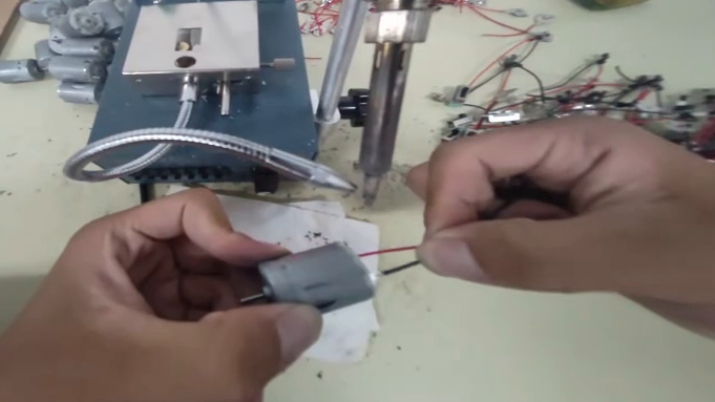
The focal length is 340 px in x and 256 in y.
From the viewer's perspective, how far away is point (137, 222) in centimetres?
11.6

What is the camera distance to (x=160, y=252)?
127 millimetres

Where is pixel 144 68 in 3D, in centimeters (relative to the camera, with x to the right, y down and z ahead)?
(-9.0, -7.6, 12.3)

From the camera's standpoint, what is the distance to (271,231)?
0.658 feet

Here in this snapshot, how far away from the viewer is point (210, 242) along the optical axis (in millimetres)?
120

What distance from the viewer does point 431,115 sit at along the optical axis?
10.25 inches

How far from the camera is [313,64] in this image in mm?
254

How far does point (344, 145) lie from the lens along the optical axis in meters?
0.239

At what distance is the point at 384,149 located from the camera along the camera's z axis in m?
0.094

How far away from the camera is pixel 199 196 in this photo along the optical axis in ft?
0.409
